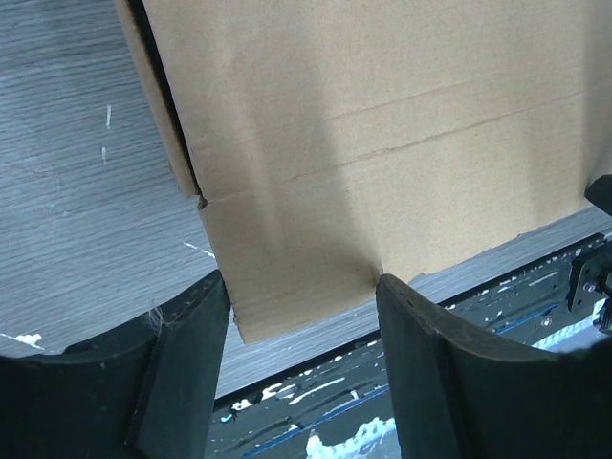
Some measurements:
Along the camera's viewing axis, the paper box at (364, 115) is five inches out.
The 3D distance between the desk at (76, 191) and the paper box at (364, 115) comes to six inches.
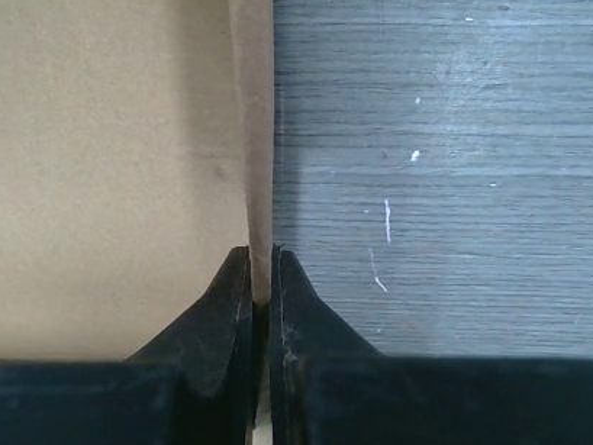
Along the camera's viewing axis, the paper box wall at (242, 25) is five inches out.
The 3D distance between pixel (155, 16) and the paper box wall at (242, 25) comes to one inch.
